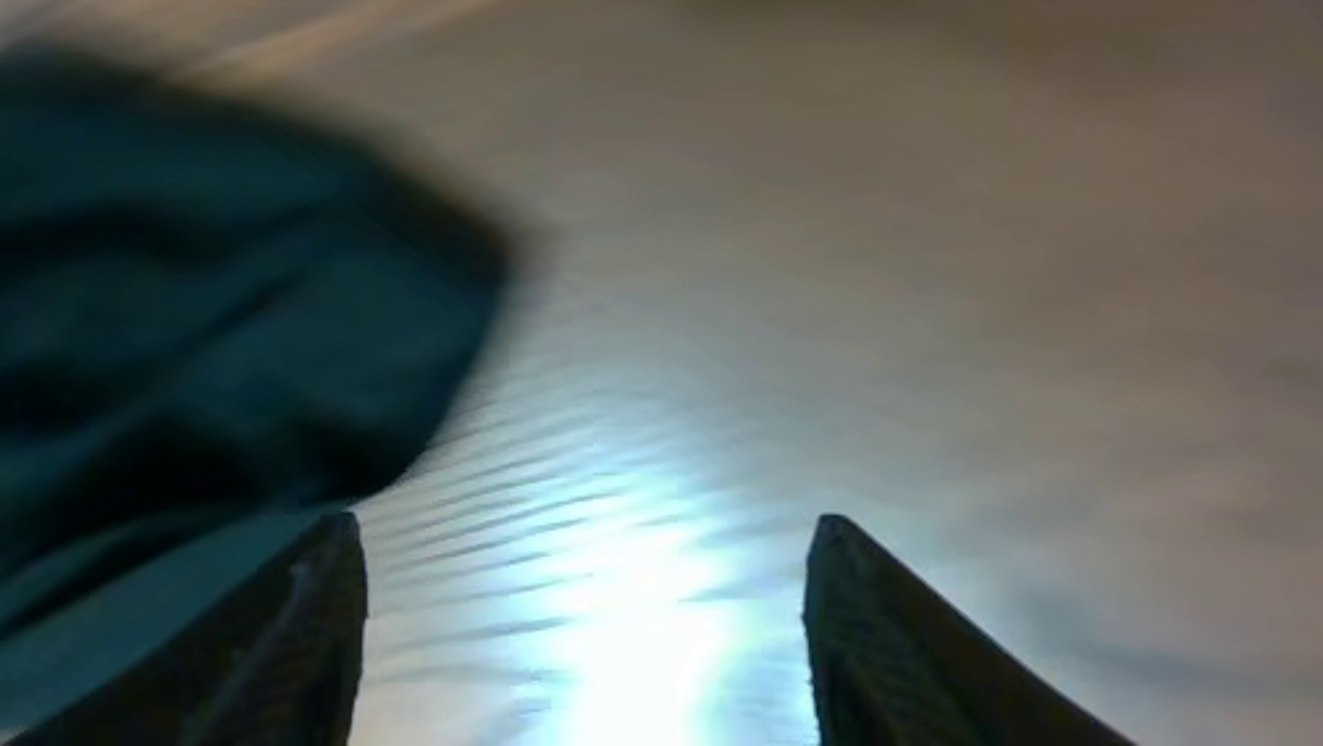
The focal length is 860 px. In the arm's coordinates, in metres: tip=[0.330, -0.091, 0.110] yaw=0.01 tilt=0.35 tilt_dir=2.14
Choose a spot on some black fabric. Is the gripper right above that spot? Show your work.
Black fabric: at (124, 308)
Going straight down, the gripper lands at: (681, 344)
Offset right in the image ≈ -0.160 m
Offset up in the image ≈ 0.003 m
Image right, in the arm's axes = (cos(yaw), sin(yaw)) = (cos(0.01), sin(0.01)) = (1.000, 0.010)
Image up, in the arm's axes = (-sin(yaw), cos(yaw)) = (-0.010, 1.000)
Move = offset right × image right + offset up × image up = -0.160 × (1.000, 0.010) + 0.003 × (-0.010, 1.000) = (-0.160, 0.001) m
Goal = tip + move = (0.330, -0.091) + (-0.160, 0.001) = (0.170, -0.090) m
Length of the move = √((-0.160)² + 0.001²) = 0.160 m
Lined up (within 0.02 m)? 0.160 ≥ 0.02, so no
